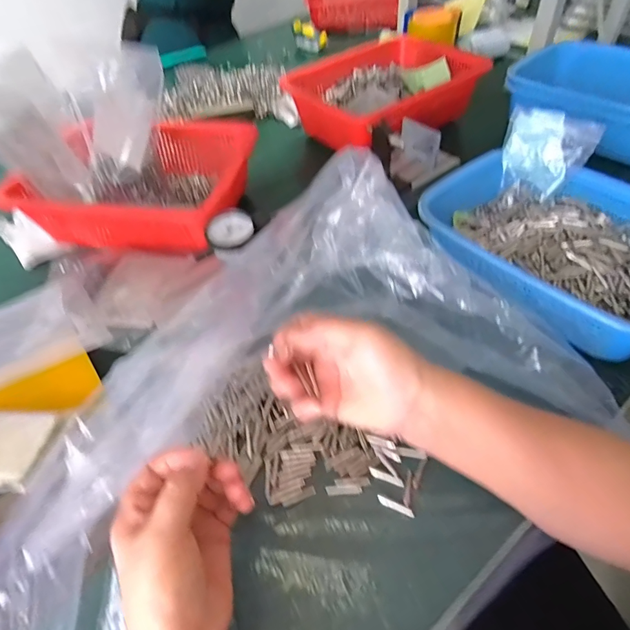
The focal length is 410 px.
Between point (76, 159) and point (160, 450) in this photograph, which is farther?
point (76, 159)

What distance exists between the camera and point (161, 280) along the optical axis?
49.7 centimetres

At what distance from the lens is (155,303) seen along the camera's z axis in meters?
0.475

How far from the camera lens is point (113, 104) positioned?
58.6cm

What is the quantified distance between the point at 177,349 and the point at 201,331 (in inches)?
1.15

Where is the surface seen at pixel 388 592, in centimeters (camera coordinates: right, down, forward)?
(5.4, 20.2, 30.0)

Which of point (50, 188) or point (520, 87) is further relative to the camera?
point (520, 87)

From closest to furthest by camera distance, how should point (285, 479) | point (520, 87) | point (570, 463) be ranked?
point (570, 463) < point (285, 479) < point (520, 87)

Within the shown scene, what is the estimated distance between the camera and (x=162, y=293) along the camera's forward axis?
485 mm

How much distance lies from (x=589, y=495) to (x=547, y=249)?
0.872 feet

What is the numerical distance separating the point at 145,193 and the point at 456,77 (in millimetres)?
553

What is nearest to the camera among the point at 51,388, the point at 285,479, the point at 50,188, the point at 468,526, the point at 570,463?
the point at 570,463

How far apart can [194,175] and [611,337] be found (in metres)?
0.582

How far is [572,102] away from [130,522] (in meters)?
0.738

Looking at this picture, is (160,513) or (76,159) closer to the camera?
(160,513)

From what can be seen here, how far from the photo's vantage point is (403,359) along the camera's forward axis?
0.945ft

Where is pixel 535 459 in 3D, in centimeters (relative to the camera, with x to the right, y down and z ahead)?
(15.1, 10.0, 28.4)

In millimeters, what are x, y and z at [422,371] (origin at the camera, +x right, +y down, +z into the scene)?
(75, 39, 289)

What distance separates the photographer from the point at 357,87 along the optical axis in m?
0.732

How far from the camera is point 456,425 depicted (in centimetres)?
29.0

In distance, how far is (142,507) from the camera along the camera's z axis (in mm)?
274

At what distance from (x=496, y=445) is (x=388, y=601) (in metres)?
0.138

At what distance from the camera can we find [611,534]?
28.4cm
